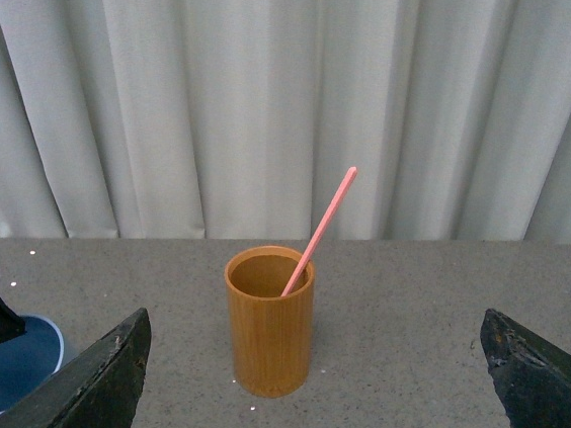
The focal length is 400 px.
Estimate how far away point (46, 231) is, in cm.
65.5
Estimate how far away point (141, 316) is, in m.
0.10
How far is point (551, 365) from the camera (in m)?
0.08
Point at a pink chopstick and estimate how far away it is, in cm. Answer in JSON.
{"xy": [349, 177], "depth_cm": 35.3}
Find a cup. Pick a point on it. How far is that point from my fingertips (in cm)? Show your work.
Where the fingertips would meet: pixel (306, 319), depth ≈ 10.0 cm
Cup: pixel (270, 324), depth ≈ 34.8 cm
Forward = object depth − fingertip depth = 34.8 − 10.0 = 24.8 cm
Right of the fingertips ≈ -1.1 cm
Down from the fingertips ≈ 6.0 cm
Total distance = √(forward² + right² + down²) = √(24.8² + (-1.1)² + 6.0²) = 25.5 cm
